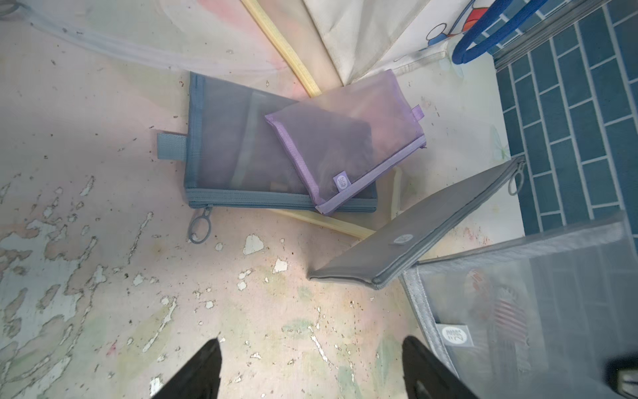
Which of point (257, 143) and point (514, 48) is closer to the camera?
point (257, 143)

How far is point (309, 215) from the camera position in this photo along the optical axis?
0.258m

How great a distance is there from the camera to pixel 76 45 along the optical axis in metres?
0.184

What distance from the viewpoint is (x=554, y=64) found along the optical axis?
55.4cm

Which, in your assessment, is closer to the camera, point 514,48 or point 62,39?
point 62,39

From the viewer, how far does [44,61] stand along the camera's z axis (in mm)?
173

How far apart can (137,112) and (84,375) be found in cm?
19.4

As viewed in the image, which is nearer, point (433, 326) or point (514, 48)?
point (433, 326)

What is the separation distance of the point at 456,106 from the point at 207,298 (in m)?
0.551

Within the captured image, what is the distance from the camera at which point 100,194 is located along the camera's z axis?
0.177 metres

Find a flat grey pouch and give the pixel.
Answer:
(431, 221)

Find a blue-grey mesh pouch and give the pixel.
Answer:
(235, 148)

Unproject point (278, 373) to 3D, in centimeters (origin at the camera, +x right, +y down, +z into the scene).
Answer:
(-3.2, 14.5, 21.8)

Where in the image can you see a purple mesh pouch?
[344,148]

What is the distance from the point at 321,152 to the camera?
25.6 centimetres

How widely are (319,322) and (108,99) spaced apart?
275 millimetres

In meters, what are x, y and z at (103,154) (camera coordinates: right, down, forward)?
(-0.169, -0.045, 0.181)

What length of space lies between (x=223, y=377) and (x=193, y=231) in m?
0.123

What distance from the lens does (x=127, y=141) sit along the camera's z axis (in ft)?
0.623

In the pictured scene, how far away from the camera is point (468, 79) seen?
510 millimetres
